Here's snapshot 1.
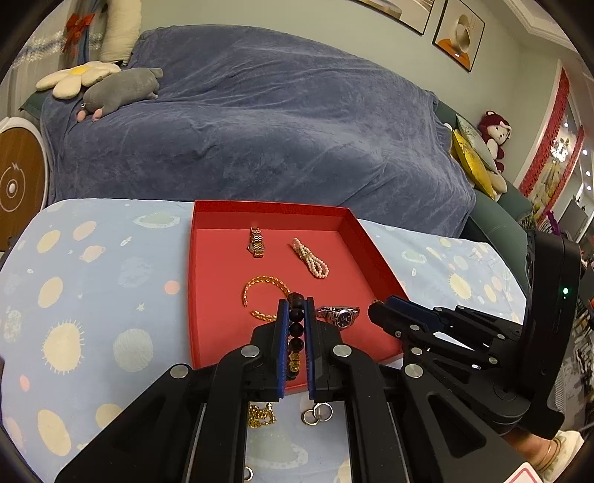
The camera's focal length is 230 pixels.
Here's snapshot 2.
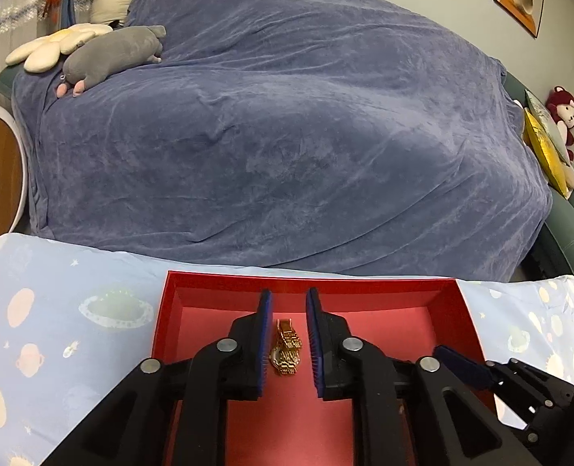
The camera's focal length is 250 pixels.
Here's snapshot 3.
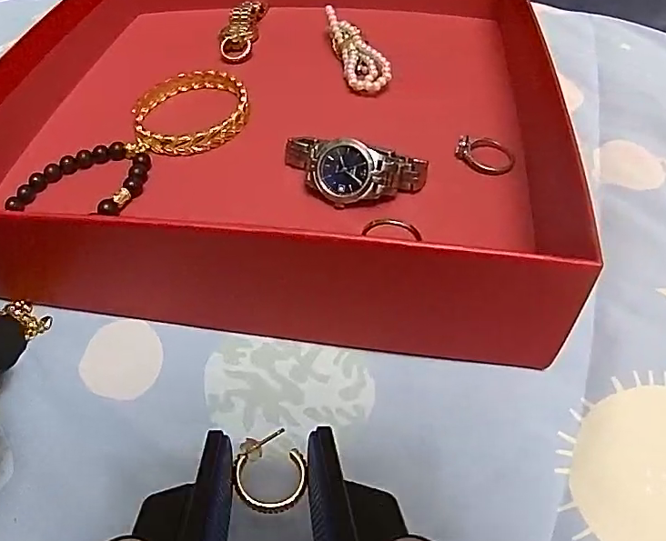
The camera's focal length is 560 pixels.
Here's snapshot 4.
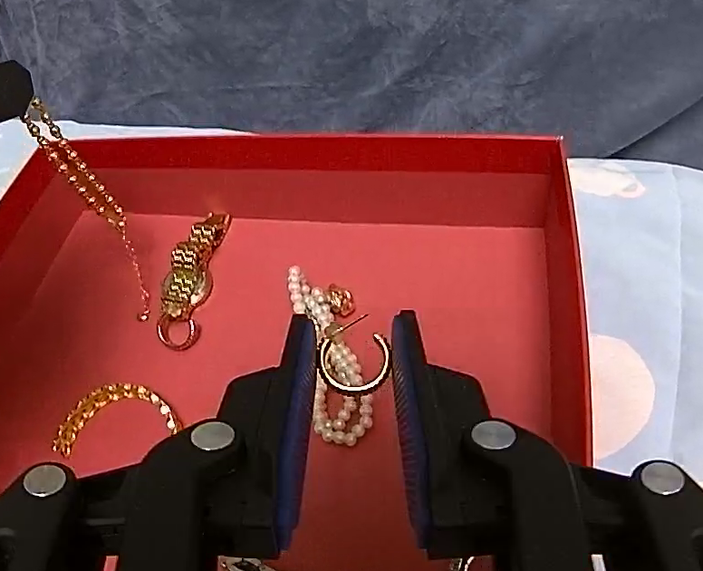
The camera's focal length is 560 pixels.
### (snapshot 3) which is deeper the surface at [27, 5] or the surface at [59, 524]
The surface at [27, 5].

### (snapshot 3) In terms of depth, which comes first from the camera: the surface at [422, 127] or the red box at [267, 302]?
The red box at [267, 302].

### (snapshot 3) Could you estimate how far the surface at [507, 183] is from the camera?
213 mm.

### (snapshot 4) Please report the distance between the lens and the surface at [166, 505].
69 mm.

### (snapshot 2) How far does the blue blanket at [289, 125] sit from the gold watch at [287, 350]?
517 mm.

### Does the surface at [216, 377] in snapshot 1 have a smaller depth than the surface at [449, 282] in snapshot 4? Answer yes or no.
Yes.

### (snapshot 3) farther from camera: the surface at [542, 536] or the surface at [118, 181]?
The surface at [118, 181].

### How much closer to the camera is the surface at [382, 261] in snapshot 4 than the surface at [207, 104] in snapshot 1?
596 mm.

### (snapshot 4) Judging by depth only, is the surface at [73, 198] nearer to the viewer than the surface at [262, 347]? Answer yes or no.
No.

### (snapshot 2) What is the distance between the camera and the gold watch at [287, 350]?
167 mm.

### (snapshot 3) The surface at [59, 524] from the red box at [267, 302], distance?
89 mm.

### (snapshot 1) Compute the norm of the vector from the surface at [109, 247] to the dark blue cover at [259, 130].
647 mm.

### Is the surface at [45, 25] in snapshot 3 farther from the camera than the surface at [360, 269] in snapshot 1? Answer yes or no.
No.

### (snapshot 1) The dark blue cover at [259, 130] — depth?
718 mm.

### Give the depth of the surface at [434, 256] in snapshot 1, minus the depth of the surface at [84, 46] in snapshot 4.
-394 mm.

